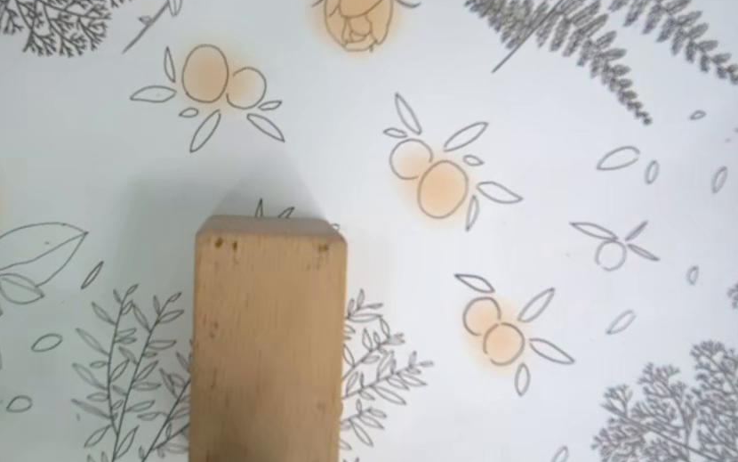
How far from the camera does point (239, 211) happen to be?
0.14 meters

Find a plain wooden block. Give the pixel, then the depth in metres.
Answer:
(268,385), 0.114 metres

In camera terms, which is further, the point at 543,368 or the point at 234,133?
the point at 543,368

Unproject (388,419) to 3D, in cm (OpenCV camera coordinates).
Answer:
(0.2, 4.1, 15.2)

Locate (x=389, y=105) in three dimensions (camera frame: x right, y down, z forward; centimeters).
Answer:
(0.4, -2.8, 14.3)

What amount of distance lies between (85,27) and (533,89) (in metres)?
0.11

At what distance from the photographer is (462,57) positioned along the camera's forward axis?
0.14 m

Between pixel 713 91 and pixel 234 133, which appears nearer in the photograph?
pixel 234 133

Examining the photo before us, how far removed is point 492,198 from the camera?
15.0 centimetres

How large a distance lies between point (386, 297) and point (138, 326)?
2.34 inches

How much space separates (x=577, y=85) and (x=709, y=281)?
5.3cm

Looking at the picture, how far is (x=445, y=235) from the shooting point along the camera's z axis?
149 millimetres

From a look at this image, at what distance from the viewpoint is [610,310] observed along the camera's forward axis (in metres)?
0.16

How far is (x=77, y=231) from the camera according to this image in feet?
0.43

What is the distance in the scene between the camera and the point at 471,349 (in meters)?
0.15

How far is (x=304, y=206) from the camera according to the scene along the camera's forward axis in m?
0.14

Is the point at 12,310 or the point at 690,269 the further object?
the point at 690,269

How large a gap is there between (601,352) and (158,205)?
0.11 m
